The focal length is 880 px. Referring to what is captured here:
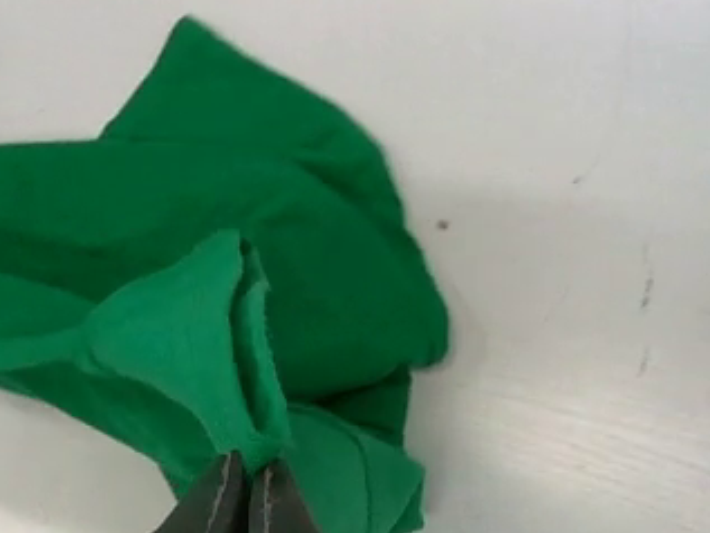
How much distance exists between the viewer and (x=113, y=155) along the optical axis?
0.519 m

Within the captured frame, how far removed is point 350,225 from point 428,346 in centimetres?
7.9

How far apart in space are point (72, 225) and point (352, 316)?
17.3 cm

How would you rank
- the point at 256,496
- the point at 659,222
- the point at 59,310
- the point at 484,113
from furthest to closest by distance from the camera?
the point at 484,113 → the point at 659,222 → the point at 59,310 → the point at 256,496

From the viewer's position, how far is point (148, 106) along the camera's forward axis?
0.563m

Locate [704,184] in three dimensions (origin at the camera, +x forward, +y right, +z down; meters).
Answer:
(0.467, 0.176, -0.040)

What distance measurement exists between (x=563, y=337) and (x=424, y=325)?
0.072 m

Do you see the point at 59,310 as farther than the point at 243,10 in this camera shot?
No

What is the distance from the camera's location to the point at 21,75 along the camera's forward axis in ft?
1.981

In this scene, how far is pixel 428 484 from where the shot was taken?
0.461 metres

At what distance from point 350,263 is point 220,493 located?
1.202 feet

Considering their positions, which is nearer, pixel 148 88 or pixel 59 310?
pixel 59 310

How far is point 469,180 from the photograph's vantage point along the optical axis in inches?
19.68

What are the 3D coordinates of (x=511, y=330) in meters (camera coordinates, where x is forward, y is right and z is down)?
(0.472, 0.082, 0.035)

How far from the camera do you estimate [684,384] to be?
44.3 cm

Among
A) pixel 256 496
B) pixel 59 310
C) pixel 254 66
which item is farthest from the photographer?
pixel 254 66

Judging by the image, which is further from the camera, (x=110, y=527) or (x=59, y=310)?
(x=110, y=527)

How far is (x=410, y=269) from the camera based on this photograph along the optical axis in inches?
19.20

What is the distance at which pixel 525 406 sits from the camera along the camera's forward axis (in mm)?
459

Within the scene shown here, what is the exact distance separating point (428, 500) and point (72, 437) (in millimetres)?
223

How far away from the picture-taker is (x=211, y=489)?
0.120 meters

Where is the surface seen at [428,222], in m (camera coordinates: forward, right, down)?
(0.500, 0.040, -0.023)

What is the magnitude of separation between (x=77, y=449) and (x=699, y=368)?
0.354 m
